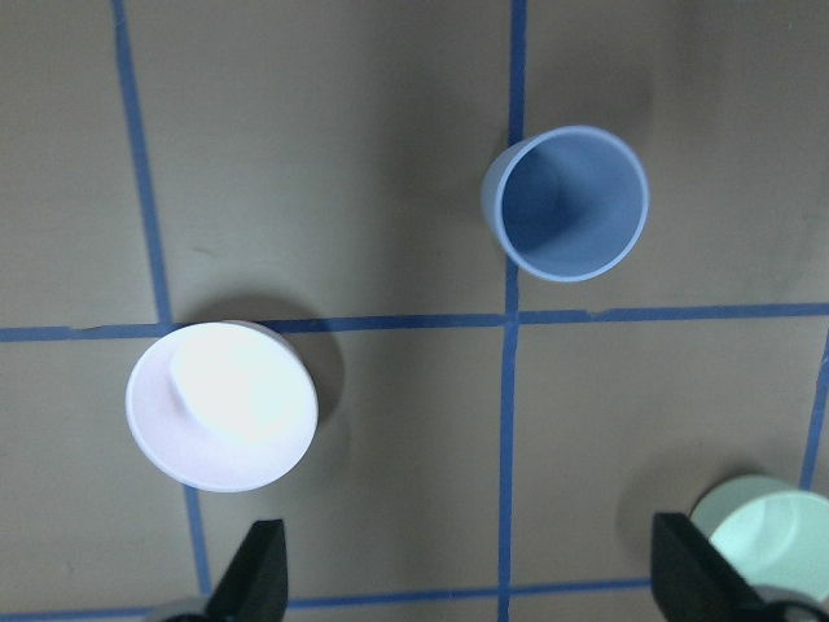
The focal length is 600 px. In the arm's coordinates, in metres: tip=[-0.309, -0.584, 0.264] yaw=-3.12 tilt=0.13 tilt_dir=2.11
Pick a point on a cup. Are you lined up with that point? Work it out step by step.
Cup: at (565, 200)
Going straight down, the gripper lands at: (412, 310)
Gap right in the image ~ 0.101 m
Gap up in the image ~ 0.074 m
Image right, in the arm's axes = (cos(yaw), sin(yaw)) = (cos(-3.12), sin(-3.12)) = (-1.000, -0.022)
Image up, in the arm's axes = (-sin(yaw), cos(yaw)) = (0.022, -1.000)
Move = gap right * image right + gap up * image up = 0.101 * (-1.000, -0.022) + 0.074 * (0.022, -1.000) = (-0.099, -0.076) m
Target = tip + move = (-0.309, -0.584) + (-0.099, -0.076) = (-0.408, -0.660) m
Distance to move = sqrt((-0.099)**2 + (-0.076)**2) = 0.125 m
Lined up (within 0.02 m)? 0.125 >= 0.02, so no
